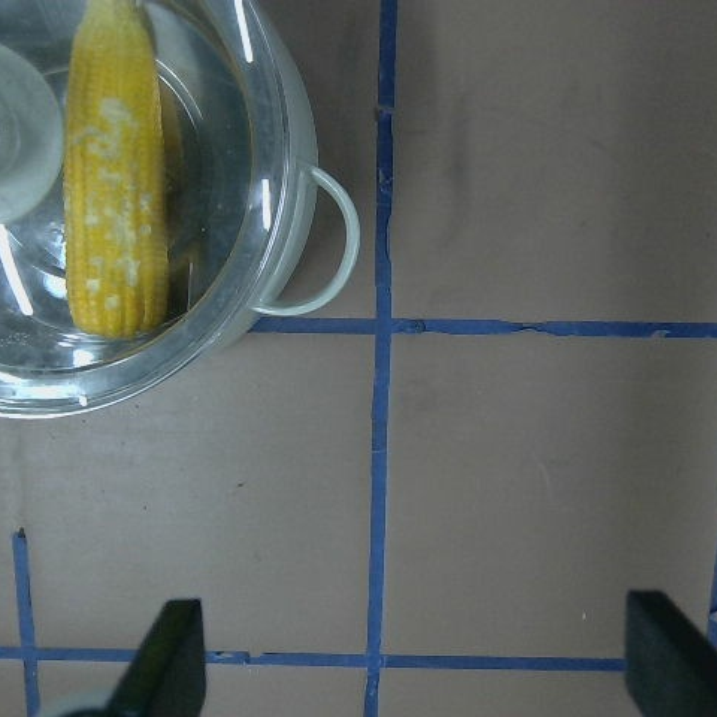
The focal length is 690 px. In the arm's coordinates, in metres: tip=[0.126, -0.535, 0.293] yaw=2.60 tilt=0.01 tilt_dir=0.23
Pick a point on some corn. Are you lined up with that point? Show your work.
Corn: at (118, 209)
Spot straight below the gripper: (382, 392)
Error right in the picture ≈ -0.131 m
Error up in the picture ≈ 0.110 m
Picture right, in the arm's axes = (cos(yaw), sin(yaw)) = (cos(2.60), sin(2.60)) = (-0.857, 0.516)
Picture up, in the arm's axes = (-sin(yaw), cos(yaw)) = (-0.516, -0.857)
Move = error right × picture right + error up × picture up = -0.131 × (-0.857, 0.516) + 0.110 × (-0.516, -0.857) = (0.056, -0.162) m
Goal = tip + move = (0.126, -0.535) + (0.056, -0.162) = (0.182, -0.697) m
Length of the move = √(0.056² + (-0.162)²) = 0.171 m
Lined up (within 0.02 m)? 0.171 ≥ 0.02, so no
